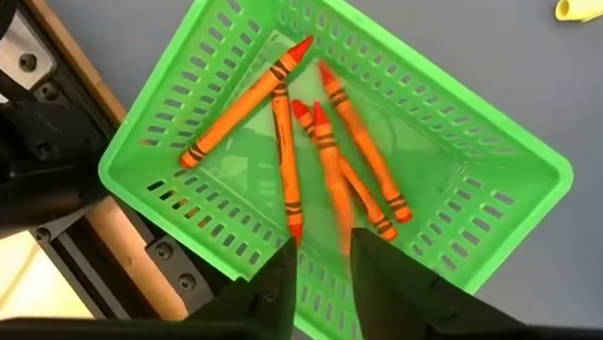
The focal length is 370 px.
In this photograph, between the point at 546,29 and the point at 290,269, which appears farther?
the point at 546,29

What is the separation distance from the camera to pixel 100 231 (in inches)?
8.45

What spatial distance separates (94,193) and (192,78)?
82mm

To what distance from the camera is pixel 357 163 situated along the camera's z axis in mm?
198

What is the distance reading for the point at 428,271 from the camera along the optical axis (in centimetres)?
7.8

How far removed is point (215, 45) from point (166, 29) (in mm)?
56

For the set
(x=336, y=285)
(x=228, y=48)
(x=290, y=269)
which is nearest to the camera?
(x=290, y=269)

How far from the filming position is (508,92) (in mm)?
191

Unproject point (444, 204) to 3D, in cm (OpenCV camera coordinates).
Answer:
(7.2, 1.8, 19.1)

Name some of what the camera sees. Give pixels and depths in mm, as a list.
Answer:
- green basket (449, 202): 189 mm

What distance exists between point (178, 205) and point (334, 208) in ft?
0.27

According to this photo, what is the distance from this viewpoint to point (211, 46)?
0.521ft

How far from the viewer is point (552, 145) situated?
0.19 m

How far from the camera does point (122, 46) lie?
202 millimetres

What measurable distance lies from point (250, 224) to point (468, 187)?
0.356 feet

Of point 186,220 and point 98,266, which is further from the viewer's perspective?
point 98,266

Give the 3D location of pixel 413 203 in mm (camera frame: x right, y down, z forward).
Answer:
(58, 18, 198)

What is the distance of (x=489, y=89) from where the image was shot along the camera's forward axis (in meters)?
0.19
